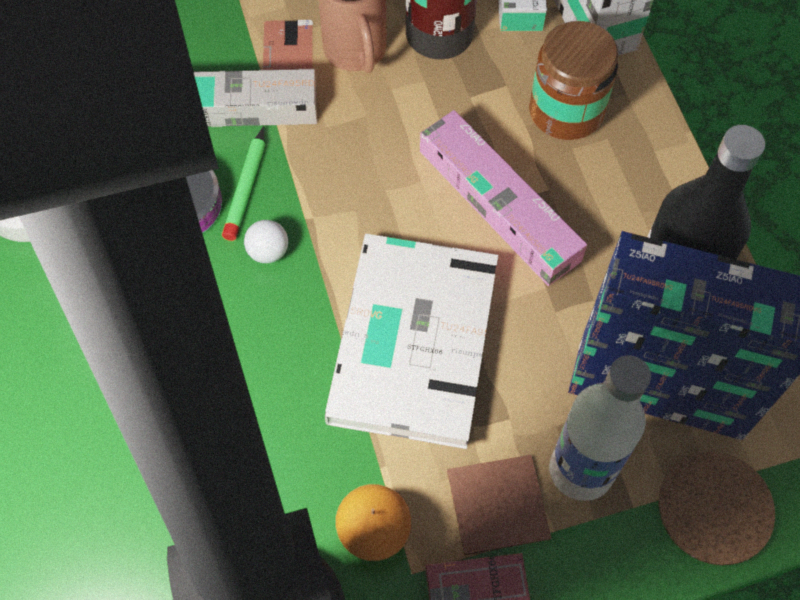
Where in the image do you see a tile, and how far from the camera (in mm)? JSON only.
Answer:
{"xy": [498, 504], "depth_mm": 1002}

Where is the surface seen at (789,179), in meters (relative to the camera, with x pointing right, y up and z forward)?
(0.731, 0.226, 2.088)

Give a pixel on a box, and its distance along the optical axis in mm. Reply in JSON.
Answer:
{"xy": [258, 97], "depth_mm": 1156}

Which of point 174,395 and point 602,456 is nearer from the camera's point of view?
point 174,395

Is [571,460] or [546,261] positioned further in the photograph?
[546,261]

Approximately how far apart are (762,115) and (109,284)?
1.879 metres

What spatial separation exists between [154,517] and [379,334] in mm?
264

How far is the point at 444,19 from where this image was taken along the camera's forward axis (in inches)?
45.79

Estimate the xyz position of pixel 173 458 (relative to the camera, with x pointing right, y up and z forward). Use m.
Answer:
(-0.126, -0.088, 0.618)

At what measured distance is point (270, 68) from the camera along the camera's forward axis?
1216 millimetres

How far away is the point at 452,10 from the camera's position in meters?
1.153

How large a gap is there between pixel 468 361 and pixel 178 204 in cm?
57.4

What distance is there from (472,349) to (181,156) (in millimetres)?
631

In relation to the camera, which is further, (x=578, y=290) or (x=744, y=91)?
(x=744, y=91)

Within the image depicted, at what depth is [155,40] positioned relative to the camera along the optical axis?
0.417m

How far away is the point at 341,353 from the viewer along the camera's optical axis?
41.13 inches

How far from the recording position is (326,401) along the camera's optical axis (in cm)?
105.0

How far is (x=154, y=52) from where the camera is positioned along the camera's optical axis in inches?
16.42

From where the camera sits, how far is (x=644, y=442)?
3.388 ft
